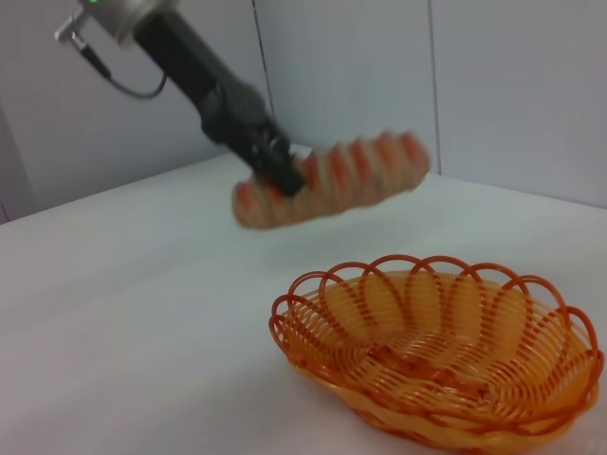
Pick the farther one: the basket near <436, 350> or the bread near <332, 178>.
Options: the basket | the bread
the bread
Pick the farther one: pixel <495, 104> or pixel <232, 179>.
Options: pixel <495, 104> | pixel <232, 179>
pixel <232, 179>
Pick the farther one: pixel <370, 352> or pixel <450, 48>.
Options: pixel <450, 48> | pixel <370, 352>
pixel <450, 48>
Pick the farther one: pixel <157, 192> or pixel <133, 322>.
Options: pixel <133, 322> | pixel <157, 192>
pixel <157, 192>
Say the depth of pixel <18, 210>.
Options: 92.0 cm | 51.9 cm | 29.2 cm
92.0 cm
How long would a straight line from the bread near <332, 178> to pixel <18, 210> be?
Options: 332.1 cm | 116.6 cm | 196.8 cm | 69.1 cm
69.1 cm
